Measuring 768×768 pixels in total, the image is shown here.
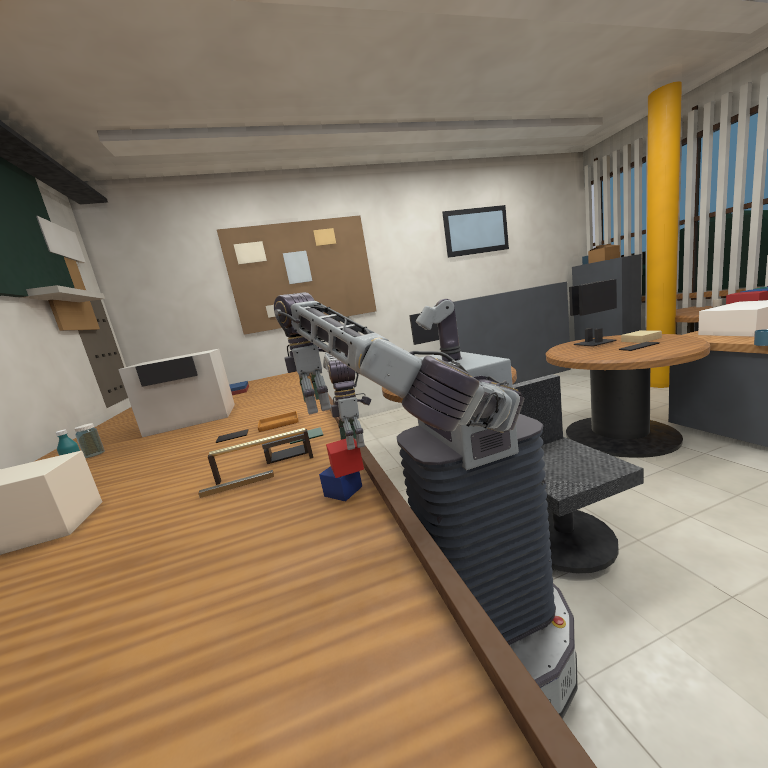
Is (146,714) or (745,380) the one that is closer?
(146,714)

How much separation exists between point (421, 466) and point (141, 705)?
733 millimetres

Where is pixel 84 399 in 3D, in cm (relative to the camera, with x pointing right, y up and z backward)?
(-259.0, -13.4, -292.1)

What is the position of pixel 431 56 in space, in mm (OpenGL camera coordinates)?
(354, 2441, -2517)

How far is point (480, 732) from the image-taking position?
0.438m

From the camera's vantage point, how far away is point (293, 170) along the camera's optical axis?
397.7 centimetres

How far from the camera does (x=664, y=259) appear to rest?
3.607m

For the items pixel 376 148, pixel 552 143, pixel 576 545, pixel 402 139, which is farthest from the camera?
pixel 552 143

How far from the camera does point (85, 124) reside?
2604 mm

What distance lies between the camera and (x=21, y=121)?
8.058ft

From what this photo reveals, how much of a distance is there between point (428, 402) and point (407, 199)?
4.605 metres

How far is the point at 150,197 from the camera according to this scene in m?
3.620

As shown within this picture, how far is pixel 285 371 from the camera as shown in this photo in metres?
4.332

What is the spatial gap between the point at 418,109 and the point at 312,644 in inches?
158.56

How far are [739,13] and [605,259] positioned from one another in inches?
96.35

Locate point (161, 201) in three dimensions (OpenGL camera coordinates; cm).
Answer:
(-240.7, 197.5, -365.4)

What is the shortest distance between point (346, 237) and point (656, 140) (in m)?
3.384

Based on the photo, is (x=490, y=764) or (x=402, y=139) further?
(x=402, y=139)

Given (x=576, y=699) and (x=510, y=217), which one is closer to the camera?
(x=576, y=699)

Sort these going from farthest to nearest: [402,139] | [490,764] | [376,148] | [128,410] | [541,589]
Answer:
1. [376,148]
2. [402,139]
3. [128,410]
4. [541,589]
5. [490,764]

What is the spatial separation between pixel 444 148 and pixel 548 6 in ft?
6.806

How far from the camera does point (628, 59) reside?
2.974 meters

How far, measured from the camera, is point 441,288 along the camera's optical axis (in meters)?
4.770
